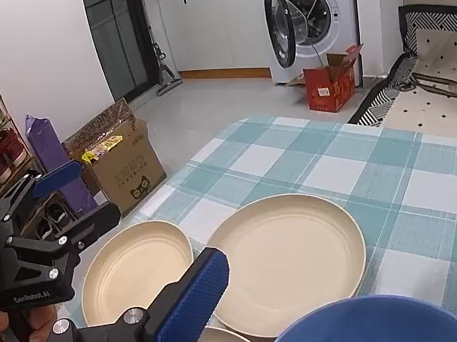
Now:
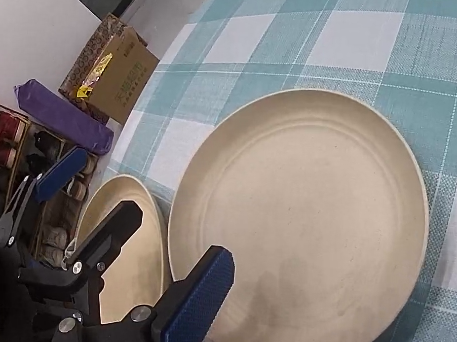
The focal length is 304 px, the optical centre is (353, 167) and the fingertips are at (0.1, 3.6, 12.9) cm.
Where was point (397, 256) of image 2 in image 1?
[345, 289]
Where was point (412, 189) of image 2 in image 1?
[359, 253]
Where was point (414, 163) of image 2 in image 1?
[362, 240]
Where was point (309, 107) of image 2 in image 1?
[305, 205]
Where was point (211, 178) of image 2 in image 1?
[234, 236]
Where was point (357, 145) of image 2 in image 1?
[330, 230]
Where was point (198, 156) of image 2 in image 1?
[225, 223]
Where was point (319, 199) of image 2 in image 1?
[301, 258]
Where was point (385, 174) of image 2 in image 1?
[345, 246]
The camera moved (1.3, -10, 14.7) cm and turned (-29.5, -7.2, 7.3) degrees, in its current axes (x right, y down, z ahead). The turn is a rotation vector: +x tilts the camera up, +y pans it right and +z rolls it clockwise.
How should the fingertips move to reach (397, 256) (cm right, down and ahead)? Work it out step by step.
In image 1: (345, 289)
Lens distortion: small
Without the rotation = (345, 289) rotated by (29.5, 7.2, -7.3) degrees = (388, 124)
Parallax in y = 124 − 256 = -132 px
Pixels from centre = 124 − 167 = -43 px
Depth = (focal length × move down − pixels from centre × move ahead) / parallax = (304 × (-10) − (-43) × 14.7) / (-132) = (-3040 − (-632.1)) / (-132) = -2407.9 / (-132) = 18.2 cm
Right of the camera ≈ 2.8 cm
Down from the camera ≈ 5.6 cm
Offset = (right, down, depth) − fingertips = (2.8, 5.6, 18.2) − (0.1, 3.6, 12.9) = (2.7, 2.0, 5.3) cm
Would closing now pinch that exact spot? no
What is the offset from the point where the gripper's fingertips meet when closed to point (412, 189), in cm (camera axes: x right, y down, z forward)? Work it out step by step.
In image 1: (359, 253)
Lens distortion: small
Without the rotation = (359, 253) rotated by (29.5, 7.2, -7.3) degrees = (399, 89)
Parallax in y = 89 − 189 = -100 px
Pixels from centre = 89 − 167 = -78 px
Depth = (focal length × move down − pixels from centre × move ahead) / parallax = (304 × (-10) − (-78) × 14.7) / (-100) = (-3040 − (-1146.6)) / (-100) = -1893.4 / (-100) = 18.9 cm
Right of the camera = (x − centre x) × depth / focal length = (412 − 353) × 18.9 / 304 = 3.7 cm
Down from the camera = (y − centre y) × depth / focal length = (189 − 167) × 18.9 / 304 = 1.4 cm
Offset = (right, down, depth) − fingertips = (3.7, 1.4, 18.9) − (0.1, 3.6, 12.9) = (3.6, -2.2, 6.0) cm
Would closing now pinch that exact spot? no
